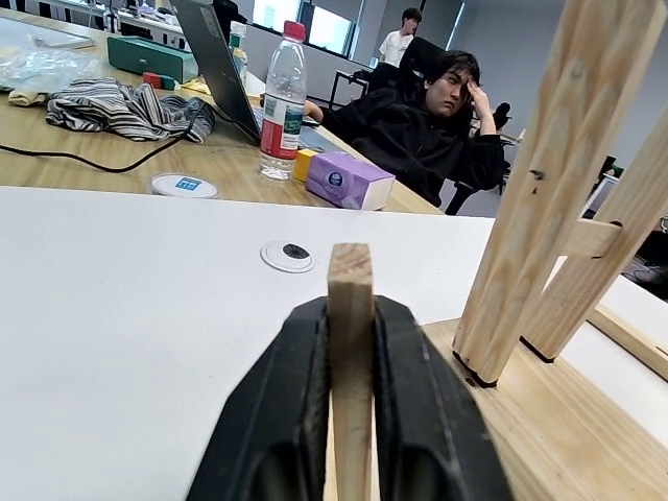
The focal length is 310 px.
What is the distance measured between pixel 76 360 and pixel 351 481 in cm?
19.1

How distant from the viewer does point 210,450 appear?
5.1 centimetres

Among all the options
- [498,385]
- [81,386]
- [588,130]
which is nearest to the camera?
[588,130]

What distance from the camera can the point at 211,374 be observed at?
210 mm

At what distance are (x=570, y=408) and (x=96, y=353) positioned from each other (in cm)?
33.6

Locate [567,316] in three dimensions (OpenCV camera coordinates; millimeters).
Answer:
(189, 35, 270)

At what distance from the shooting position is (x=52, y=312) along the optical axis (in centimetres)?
21.2

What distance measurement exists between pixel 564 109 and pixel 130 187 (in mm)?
457

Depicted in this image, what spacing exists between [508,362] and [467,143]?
3.783 ft

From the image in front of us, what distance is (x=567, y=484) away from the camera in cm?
18.9

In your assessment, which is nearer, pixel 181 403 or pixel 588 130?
pixel 588 130

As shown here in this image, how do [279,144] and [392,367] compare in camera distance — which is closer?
[392,367]

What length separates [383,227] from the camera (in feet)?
1.624

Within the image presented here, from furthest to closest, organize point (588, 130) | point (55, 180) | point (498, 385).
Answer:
point (55, 180) > point (498, 385) > point (588, 130)

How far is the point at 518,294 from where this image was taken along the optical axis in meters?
0.188

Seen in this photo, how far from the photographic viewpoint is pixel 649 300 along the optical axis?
566 millimetres

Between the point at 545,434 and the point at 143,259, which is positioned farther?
the point at 143,259

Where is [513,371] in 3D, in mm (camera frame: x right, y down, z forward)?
(138, 79, 261)

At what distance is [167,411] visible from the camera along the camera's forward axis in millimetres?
183

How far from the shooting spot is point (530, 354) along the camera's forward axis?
28.5 cm

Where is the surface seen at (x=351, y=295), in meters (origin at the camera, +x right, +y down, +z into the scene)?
(0.002, 0.005, 0.077)

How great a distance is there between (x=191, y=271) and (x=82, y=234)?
0.102 meters

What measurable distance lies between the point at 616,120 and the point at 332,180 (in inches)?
16.83
